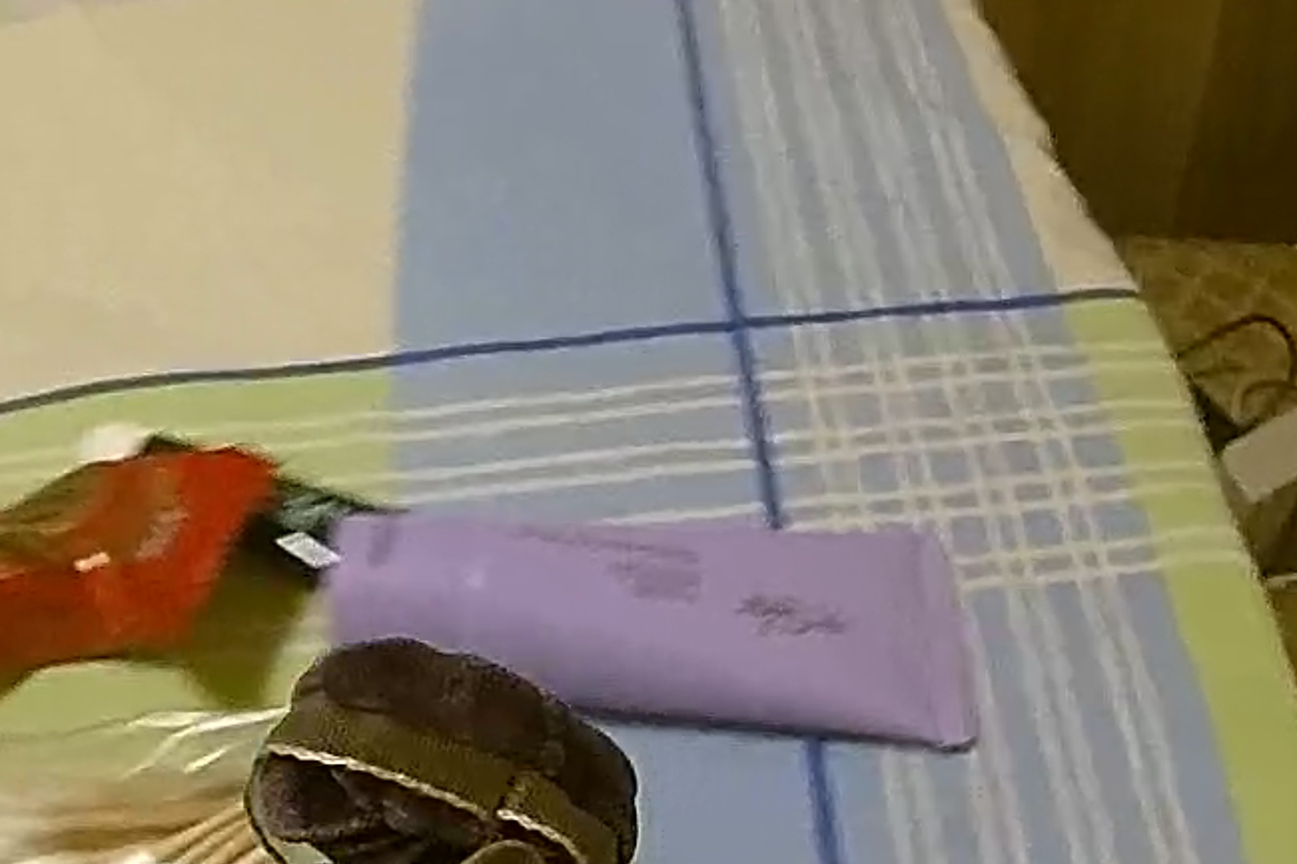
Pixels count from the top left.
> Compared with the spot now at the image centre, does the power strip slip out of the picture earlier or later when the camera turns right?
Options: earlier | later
later
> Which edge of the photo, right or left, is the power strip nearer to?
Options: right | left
right
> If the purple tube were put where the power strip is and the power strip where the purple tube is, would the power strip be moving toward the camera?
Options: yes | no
yes
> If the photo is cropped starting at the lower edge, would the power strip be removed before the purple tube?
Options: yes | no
no
